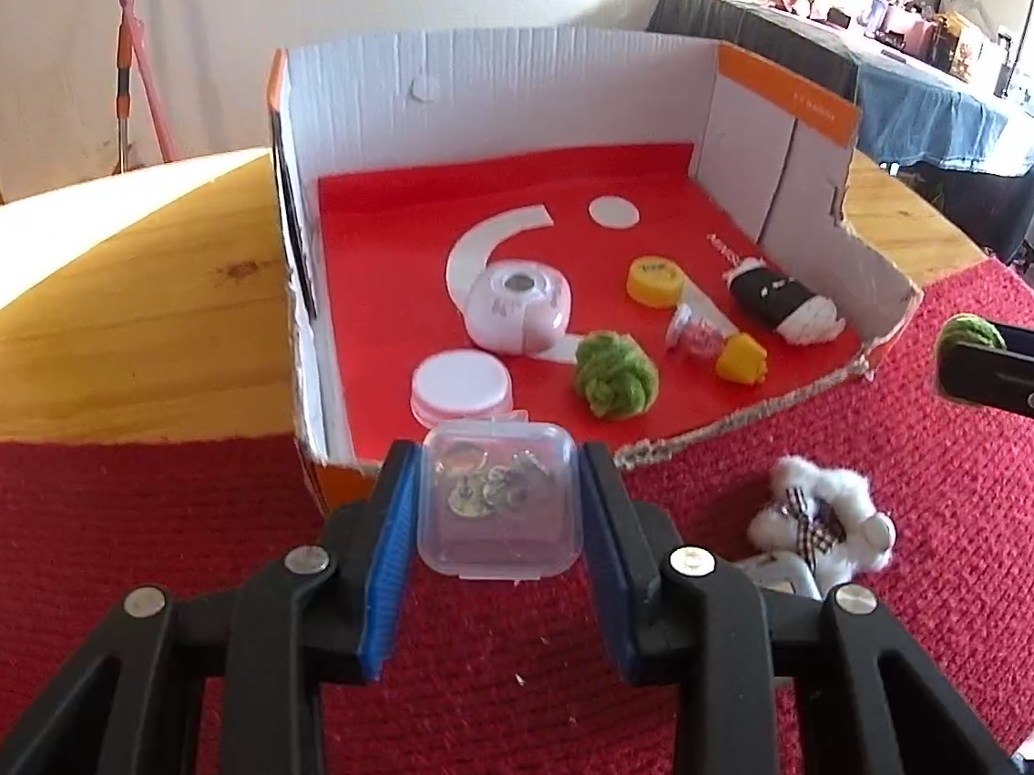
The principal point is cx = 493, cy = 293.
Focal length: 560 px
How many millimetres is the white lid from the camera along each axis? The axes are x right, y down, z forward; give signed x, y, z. (-14, 29, 209)
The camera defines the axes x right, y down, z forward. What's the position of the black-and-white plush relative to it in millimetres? (140, -5, 246)
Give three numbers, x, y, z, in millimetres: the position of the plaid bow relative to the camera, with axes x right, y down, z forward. (121, 76, 175)
